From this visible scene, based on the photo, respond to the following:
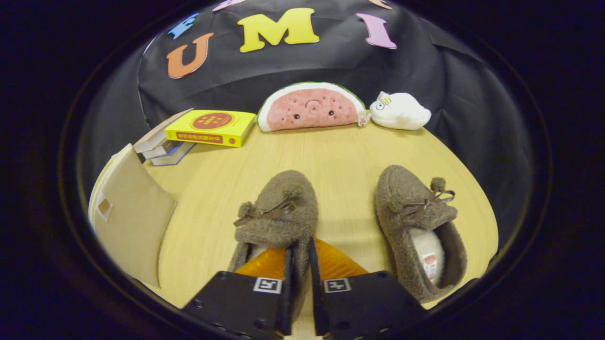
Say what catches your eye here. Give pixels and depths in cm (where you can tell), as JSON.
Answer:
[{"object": "light wooden table", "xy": [340, 156], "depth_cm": 32.2}, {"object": "watermelon-slice plush", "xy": [309, 108], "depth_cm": 35.9}, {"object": "storage box", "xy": [130, 212]}, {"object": "white plush toy", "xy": [401, 111], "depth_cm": 33.7}]

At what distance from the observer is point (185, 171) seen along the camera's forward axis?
295 millimetres

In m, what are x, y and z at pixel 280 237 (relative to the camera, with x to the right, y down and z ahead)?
(-0.023, 0.063, 0.117)

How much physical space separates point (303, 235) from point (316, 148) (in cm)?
25.8

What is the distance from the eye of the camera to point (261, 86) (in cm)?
55.8

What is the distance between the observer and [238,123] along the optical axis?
1.312ft

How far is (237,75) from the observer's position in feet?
1.64

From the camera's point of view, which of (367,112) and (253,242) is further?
(367,112)

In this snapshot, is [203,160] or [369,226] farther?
[203,160]

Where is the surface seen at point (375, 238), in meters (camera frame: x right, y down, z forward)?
(0.090, 0.099, 0.166)

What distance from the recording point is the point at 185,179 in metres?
0.27

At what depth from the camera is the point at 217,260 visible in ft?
0.46

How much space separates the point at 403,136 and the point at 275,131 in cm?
40.0

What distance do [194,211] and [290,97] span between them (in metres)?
0.37

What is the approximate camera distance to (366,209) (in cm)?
20.6

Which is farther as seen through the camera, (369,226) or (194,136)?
(194,136)

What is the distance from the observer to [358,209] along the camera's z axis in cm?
20.7

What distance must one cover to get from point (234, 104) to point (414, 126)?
752 mm
